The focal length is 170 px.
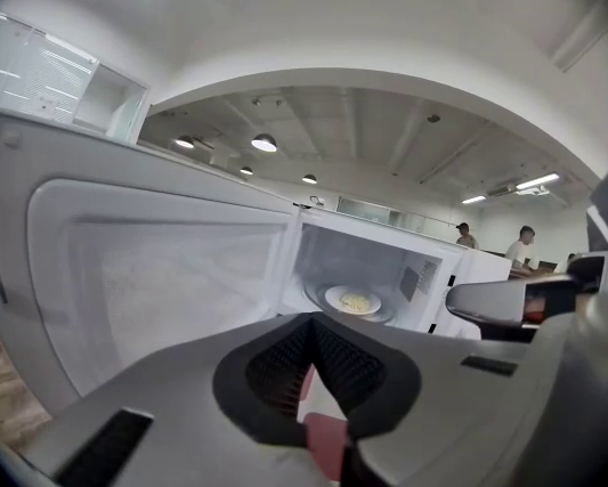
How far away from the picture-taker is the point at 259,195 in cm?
18.1

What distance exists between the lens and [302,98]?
239.1 centimetres

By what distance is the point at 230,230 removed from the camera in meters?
0.166

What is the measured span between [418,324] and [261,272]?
0.308 metres

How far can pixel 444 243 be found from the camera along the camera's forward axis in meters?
0.260

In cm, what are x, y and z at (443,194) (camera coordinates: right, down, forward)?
(387.3, -130.1, 389.8)

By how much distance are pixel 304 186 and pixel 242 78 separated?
3488 mm

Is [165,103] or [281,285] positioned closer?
[281,285]

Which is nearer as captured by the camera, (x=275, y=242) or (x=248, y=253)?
(x=248, y=253)

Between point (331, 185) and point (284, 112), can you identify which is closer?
point (284, 112)

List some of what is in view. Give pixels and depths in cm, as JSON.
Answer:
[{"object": "plate", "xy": [354, 302], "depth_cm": 39.8}]

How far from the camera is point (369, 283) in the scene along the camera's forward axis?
1.780 feet

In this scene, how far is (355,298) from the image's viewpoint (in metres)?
0.420

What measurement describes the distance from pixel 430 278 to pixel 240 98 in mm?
3749

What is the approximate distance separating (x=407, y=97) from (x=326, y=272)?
2.759 metres

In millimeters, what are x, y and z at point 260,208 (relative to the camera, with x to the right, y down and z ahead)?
(-51, -41, 194)

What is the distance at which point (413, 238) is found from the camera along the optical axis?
27.4cm

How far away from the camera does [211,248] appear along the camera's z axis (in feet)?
0.482
